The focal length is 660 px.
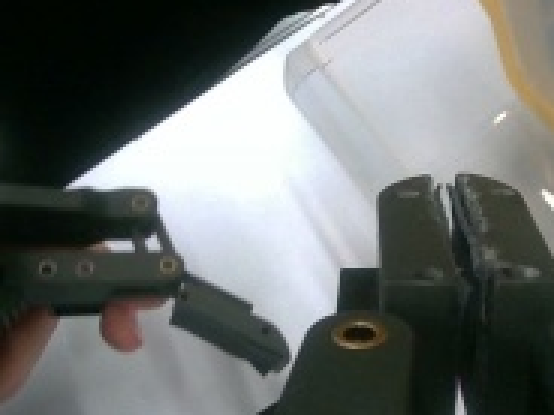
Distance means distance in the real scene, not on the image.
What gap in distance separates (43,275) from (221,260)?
120 millimetres

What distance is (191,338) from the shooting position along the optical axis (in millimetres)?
300

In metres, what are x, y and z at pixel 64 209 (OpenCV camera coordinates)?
(-0.061, 0.001, 0.208)

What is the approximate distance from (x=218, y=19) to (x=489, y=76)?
0.219 meters

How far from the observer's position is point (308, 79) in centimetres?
20.3

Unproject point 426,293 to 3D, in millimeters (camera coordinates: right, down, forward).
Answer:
(19, 11, 80)

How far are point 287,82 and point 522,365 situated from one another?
0.146 m

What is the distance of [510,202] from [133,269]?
137 millimetres

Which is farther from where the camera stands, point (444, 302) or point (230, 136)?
point (230, 136)

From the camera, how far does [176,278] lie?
210 mm

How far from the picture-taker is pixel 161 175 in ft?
1.208

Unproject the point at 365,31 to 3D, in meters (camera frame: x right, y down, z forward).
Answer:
(0.030, -0.058, 0.217)

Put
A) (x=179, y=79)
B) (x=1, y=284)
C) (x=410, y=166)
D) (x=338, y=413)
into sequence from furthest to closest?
(x=179, y=79) → (x=410, y=166) → (x=1, y=284) → (x=338, y=413)

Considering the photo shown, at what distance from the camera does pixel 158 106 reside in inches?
18.41

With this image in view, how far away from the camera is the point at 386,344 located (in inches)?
2.83

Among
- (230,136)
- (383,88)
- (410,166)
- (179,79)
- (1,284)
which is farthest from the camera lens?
(179,79)

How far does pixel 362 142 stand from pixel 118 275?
8.6cm

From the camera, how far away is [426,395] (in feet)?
0.265

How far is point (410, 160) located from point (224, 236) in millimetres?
97

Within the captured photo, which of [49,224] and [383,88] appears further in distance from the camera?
[383,88]

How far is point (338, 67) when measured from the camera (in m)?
0.216

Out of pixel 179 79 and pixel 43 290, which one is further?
pixel 179 79

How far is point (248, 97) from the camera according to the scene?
1.221ft
